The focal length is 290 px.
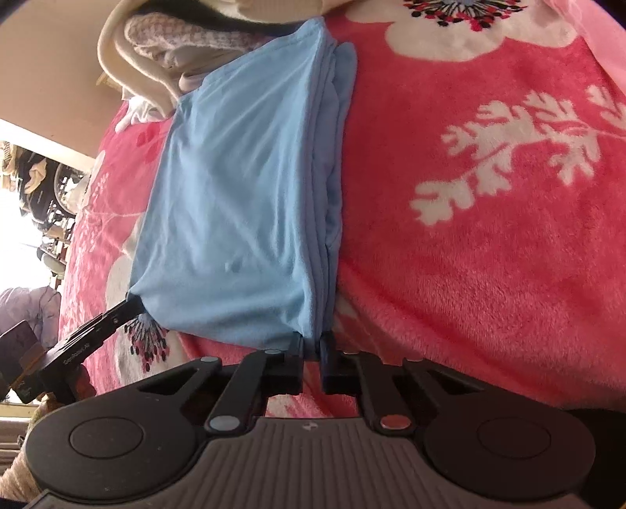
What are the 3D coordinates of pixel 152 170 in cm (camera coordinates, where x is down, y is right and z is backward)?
(-13.6, -22.0, -34.4)

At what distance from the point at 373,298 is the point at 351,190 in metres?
0.07

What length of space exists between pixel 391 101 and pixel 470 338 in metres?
0.15

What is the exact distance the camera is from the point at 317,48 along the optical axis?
0.17 m

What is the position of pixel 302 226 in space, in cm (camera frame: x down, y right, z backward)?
(-2.0, -0.5, -14.2)

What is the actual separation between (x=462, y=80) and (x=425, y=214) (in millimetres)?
104

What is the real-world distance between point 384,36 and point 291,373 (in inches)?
10.28

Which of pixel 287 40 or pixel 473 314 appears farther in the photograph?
pixel 287 40

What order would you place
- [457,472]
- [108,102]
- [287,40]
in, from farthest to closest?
1. [108,102]
2. [287,40]
3. [457,472]

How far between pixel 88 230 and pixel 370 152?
1.756 feet

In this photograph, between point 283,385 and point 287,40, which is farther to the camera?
point 287,40

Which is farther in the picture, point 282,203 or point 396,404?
point 282,203

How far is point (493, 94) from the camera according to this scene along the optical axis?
0.431ft

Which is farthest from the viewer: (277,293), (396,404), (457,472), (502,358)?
(277,293)

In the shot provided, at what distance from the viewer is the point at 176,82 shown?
314 mm

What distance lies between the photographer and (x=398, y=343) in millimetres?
140

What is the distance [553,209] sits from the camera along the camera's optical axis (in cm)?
10.6

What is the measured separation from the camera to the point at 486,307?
0.12 m

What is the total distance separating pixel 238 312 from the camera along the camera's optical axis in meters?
0.16

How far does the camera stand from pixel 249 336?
0.530ft

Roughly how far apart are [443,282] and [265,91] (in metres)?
0.18

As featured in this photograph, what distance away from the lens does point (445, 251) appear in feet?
0.45

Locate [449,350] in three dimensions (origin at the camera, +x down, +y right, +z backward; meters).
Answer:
(0.039, 0.066, -0.125)
